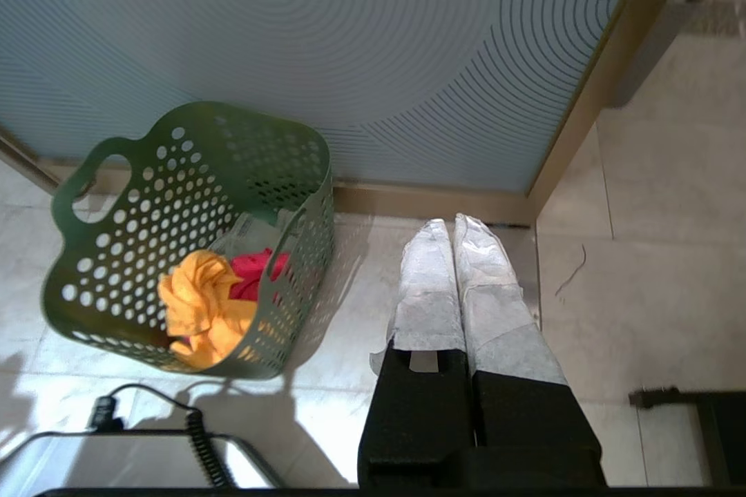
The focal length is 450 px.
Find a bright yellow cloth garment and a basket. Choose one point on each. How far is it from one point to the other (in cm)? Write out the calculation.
Bright yellow cloth garment: at (208, 318), depth ≈ 71.1 cm
Basket: at (226, 161), depth ≈ 81.2 cm
Offset in the image plane ≈ 27.4 cm
Depth offset = 81.2 - 71.1 = 10.1 cm
Distance = √(offset in the image plane² + depth offset²) = √(27.4² + 10.1²) = 29.2 cm
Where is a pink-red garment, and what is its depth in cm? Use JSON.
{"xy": [248, 264], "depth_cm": 79.3}
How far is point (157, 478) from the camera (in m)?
0.522
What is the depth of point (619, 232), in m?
0.982
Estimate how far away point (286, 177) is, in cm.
83.8
